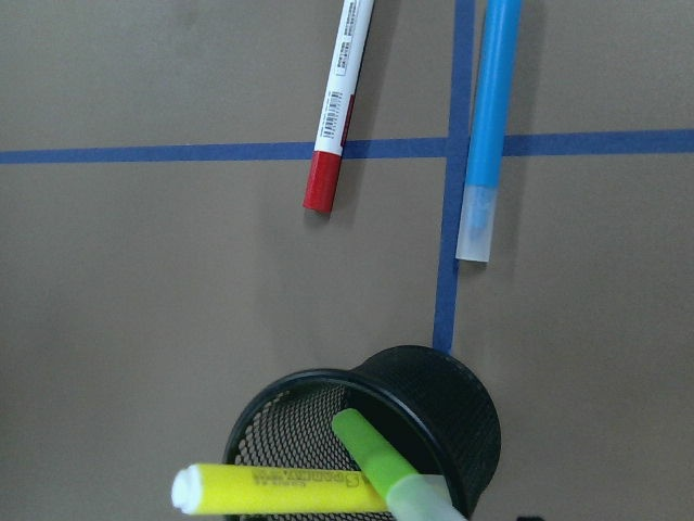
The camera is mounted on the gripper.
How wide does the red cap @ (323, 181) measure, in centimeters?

1.5 cm

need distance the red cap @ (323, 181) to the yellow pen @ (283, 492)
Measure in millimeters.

157 mm

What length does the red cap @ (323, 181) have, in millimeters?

31 mm

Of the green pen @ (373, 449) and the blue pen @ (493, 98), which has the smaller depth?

the green pen

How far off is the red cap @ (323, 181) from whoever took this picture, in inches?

10.5 in

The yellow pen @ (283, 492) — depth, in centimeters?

16.1 cm

